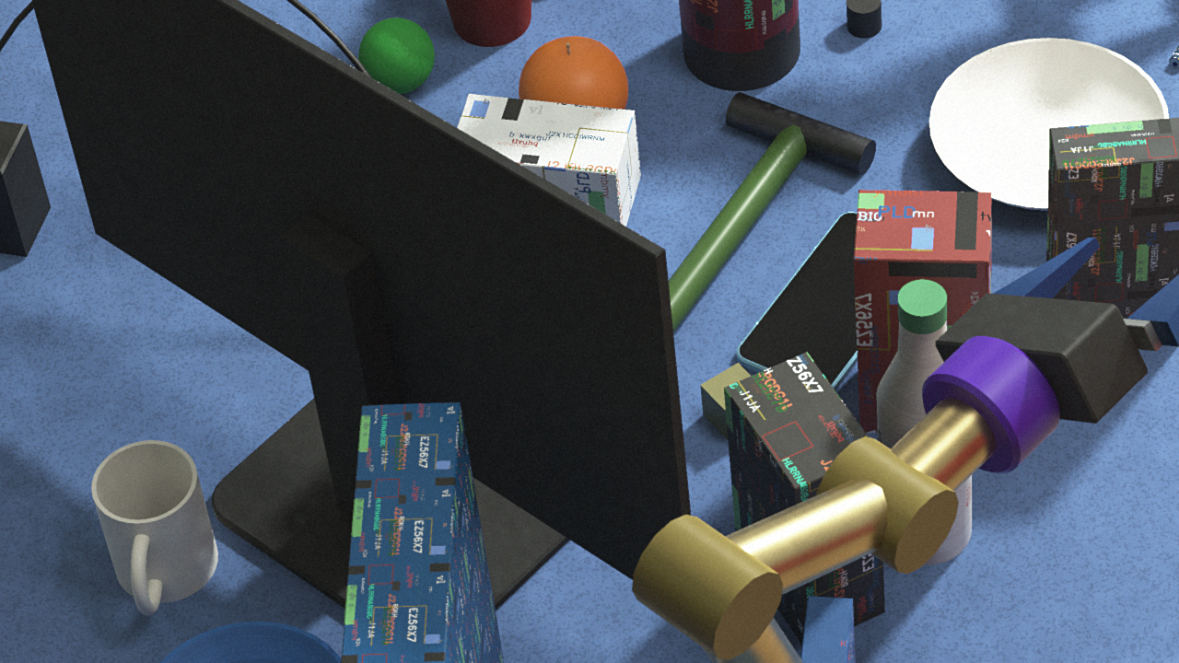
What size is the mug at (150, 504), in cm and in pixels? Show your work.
Actual size ≈ 10.9 cm
Opposite edges: (132, 443), (179, 599)
Size in the image = √((179 - 132)² + (599 - 443)²) = 163 px
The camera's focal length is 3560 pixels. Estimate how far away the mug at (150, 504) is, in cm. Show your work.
Depth = focal length × actual size / size in the image = 3560 × 10.9 / 163 = 238.1 cm
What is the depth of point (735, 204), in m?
2.529
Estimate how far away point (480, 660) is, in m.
2.127
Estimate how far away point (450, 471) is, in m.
2.037
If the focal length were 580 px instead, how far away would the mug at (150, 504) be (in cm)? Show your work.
Depth = focal length × actual size / size in the image = 580 × 10.9 / 163 = 38.8 cm
